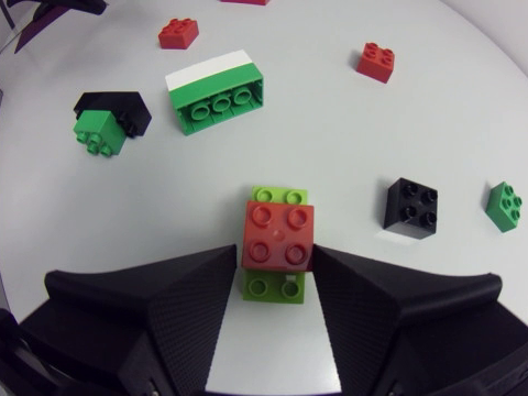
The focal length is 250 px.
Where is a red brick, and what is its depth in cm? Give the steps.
Pixel: (278, 232)
Edge pixels: (244, 234), (312, 239)
Apparent size = √((312 - 244)² + (239 - 234)²) = 68 px
Real size ≈ 3.9 cm
Distance from the camera = focal length · real size / apparent size = 250 · 3.9 / 68 = 14.3 cm
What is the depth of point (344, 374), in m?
0.081
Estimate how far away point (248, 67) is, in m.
0.162
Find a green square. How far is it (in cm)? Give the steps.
Pixel: (263, 194)
Edge pixels: (252, 193), (307, 197)
Apparent size = √((307 - 252)² + (197 - 193)²) = 55 px
Real size ≈ 3.0 cm
Distance from the camera = focal length · real size / apparent size = 250 · 3.0 / 55 = 13.6 cm
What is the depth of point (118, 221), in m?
0.145
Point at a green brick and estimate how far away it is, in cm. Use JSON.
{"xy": [100, 132], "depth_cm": 13.8}
